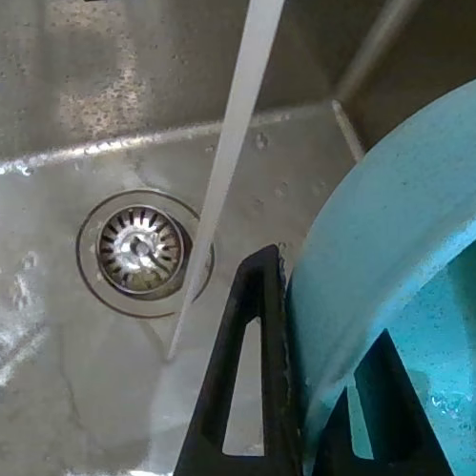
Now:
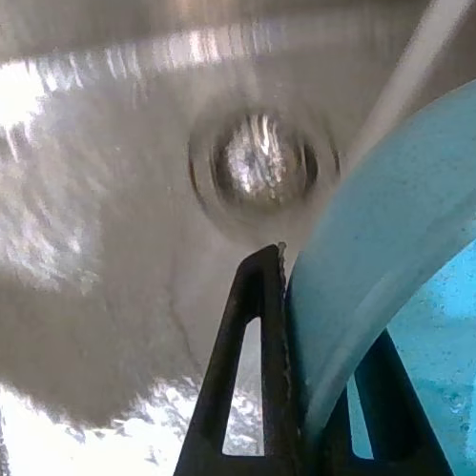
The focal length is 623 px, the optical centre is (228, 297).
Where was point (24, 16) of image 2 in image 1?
out of view
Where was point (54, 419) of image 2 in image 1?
out of view
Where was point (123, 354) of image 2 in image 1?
[19, 435]
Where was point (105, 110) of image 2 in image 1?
out of view
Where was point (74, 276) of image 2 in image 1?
out of view
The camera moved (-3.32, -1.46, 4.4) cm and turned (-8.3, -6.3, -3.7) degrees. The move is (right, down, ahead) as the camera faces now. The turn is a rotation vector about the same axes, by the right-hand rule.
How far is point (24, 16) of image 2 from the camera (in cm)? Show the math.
Same point in image 1: out of view, so can't triangulate
Depth: about 41.4 cm
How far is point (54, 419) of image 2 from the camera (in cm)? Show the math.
Same point in image 1: out of view, so can't triangulate
Depth: about 41.9 cm
